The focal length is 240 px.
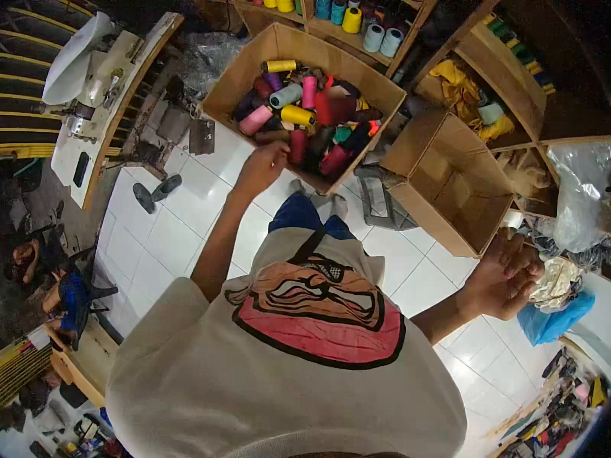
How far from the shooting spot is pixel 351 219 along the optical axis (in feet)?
4.31

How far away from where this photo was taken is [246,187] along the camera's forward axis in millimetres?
419

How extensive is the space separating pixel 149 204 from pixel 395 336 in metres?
1.75

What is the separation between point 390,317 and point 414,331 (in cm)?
3.9

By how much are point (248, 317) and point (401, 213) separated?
777 millimetres

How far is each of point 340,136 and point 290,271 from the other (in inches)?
21.14

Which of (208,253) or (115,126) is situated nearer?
(208,253)

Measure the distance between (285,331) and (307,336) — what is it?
0.02 meters

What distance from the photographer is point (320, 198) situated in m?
1.23

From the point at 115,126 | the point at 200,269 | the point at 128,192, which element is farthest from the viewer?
the point at 128,192

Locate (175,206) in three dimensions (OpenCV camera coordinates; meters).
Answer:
(-0.881, -0.160, 1.426)

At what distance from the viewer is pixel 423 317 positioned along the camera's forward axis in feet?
1.06

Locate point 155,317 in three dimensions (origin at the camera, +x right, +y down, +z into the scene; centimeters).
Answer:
(-17.2, 10.2, 21.6)

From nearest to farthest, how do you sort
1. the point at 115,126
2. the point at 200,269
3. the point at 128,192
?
the point at 200,269 < the point at 115,126 < the point at 128,192

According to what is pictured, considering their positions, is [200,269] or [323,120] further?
[323,120]

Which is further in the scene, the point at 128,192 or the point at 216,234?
the point at 128,192

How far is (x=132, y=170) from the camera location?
54.46 inches

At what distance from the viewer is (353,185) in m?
1.33

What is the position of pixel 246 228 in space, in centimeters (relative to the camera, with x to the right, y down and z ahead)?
(-36.3, -0.7, 140.9)

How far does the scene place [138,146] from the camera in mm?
1330

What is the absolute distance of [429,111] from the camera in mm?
661

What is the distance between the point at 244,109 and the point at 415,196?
22.45 inches

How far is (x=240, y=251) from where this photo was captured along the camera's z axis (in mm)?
1433
